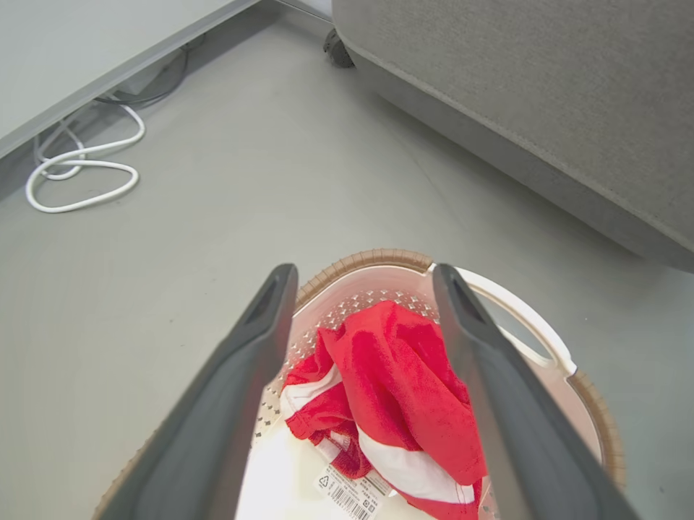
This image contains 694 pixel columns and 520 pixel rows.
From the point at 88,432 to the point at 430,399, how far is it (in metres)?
0.36

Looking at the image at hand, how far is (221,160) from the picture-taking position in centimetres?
52.8

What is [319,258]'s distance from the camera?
450mm

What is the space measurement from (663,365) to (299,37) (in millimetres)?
738

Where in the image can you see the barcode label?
(346, 493)

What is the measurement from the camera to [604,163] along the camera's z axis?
288 millimetres

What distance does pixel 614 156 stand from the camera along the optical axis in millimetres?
278

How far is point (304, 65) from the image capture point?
61.1cm

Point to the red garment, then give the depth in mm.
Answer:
[391, 389], 248 mm

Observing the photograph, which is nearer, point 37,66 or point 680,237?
point 680,237

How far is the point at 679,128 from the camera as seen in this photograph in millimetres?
229

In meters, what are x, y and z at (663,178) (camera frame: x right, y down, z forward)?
(0.256, -0.066, 0.258)

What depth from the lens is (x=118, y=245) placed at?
1.558 ft

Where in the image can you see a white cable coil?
(76,170)

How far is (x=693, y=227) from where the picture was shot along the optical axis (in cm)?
26.3

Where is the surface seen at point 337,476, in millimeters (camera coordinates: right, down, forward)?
(-8, 201, 334)

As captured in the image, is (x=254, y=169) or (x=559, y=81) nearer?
(x=559, y=81)

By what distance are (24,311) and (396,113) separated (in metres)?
0.56

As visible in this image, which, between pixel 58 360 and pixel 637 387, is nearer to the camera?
pixel 637 387

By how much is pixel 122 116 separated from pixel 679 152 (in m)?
0.71
